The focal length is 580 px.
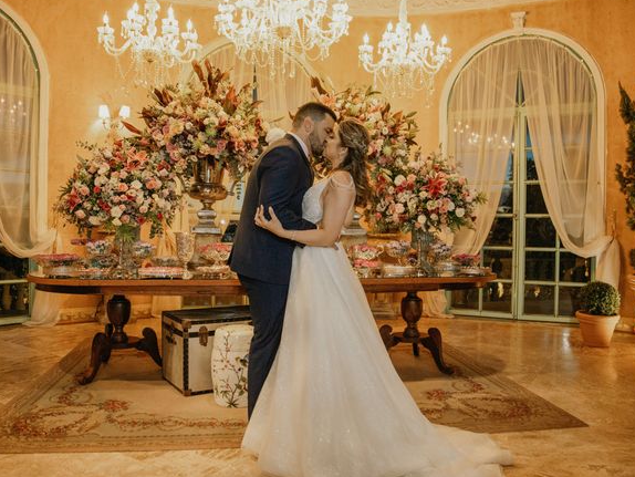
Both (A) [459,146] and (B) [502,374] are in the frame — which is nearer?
(B) [502,374]

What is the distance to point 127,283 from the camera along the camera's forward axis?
373cm

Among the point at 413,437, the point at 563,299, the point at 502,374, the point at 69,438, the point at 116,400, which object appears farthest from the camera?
the point at 563,299

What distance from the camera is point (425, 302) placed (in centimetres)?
739

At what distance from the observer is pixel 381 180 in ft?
14.6

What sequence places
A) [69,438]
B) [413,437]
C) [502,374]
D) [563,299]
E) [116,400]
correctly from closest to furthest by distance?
[413,437] → [69,438] → [116,400] → [502,374] → [563,299]

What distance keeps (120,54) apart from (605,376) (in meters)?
5.88

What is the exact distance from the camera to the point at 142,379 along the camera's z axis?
4338 mm

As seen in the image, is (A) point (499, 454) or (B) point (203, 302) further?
(B) point (203, 302)

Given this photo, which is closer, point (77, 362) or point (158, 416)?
point (158, 416)

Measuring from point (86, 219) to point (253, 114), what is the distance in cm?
140

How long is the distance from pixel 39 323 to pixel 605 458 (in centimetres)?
571

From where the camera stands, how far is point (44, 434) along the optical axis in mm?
3157

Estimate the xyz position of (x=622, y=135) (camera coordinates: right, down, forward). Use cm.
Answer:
(347, -117, 658)

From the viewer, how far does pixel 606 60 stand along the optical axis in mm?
6647

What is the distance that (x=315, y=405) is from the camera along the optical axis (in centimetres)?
256

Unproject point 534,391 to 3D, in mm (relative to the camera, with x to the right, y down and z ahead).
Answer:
(1543, 1084, 4124)

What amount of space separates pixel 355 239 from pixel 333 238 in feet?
5.47

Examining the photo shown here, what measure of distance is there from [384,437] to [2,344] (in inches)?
170

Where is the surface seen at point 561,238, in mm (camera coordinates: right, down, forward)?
(2853, 0, 6775)

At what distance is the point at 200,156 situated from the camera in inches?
163

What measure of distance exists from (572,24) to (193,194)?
5201 millimetres

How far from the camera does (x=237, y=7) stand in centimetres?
525
